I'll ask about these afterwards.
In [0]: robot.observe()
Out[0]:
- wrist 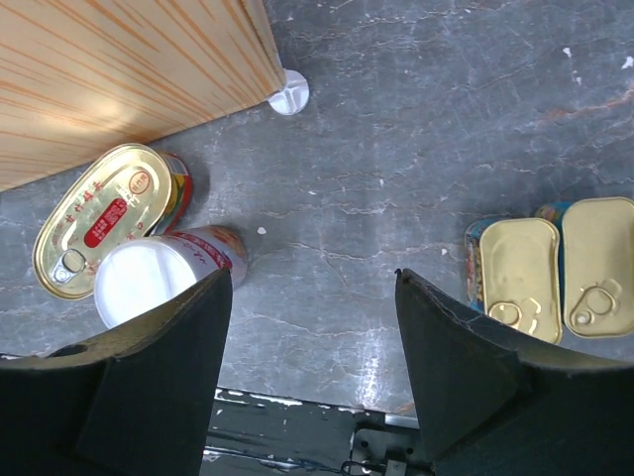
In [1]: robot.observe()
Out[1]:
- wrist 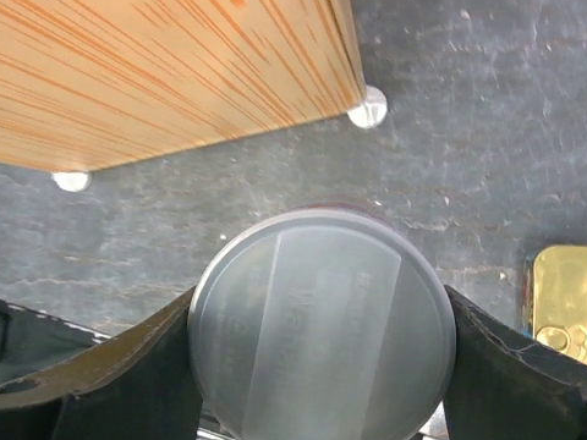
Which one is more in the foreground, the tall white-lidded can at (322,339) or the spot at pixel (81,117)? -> tall white-lidded can at (322,339)
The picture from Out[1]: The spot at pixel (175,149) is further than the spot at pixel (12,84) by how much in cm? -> 18.7
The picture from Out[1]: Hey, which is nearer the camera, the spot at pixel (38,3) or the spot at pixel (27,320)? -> spot at pixel (38,3)
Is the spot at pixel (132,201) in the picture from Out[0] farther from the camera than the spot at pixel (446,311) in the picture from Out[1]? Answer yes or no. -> Yes.
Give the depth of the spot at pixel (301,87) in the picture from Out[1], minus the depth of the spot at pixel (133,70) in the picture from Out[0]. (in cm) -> 14.9
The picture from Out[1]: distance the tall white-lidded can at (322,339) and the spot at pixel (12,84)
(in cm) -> 24.8
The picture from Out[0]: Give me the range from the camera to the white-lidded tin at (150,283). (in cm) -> 22.3
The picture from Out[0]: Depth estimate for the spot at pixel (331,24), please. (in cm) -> 31.8
